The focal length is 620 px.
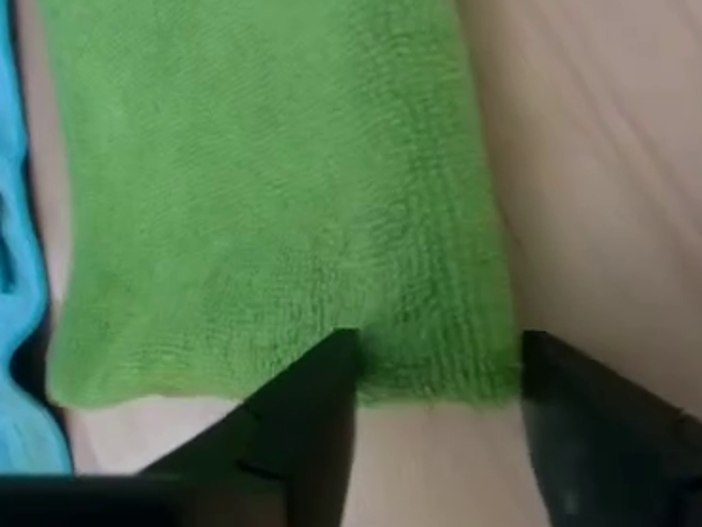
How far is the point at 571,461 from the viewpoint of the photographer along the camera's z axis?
0.08 m

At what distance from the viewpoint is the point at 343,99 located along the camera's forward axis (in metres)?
0.13

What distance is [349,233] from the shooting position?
12.9cm

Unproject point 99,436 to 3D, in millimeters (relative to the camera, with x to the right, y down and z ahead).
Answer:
(-100, 69, 252)

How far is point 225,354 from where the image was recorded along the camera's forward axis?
15.9 centimetres

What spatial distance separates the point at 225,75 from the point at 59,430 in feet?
0.65

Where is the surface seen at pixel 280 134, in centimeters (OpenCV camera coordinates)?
(-1.6, -3.0, 14.2)

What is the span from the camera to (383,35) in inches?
4.59

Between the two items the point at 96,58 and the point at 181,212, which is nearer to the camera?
the point at 181,212

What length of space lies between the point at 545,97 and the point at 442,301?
4.0 centimetres

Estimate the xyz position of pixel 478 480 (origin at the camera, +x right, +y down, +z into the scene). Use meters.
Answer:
(0.026, 0.044, 0.124)

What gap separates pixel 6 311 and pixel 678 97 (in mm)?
300

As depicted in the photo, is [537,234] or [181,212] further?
[181,212]

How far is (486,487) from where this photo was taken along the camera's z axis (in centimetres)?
12.3

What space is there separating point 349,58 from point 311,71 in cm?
1.3

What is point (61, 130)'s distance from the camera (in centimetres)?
21.7

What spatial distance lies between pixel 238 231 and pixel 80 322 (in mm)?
89

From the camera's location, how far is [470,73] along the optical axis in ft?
0.37

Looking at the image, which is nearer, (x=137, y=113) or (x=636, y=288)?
(x=636, y=288)

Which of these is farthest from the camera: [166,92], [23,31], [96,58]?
[23,31]

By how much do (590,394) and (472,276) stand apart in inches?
1.53

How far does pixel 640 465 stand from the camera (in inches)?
2.46

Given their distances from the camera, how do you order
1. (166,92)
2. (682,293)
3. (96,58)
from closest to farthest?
(682,293) < (166,92) < (96,58)
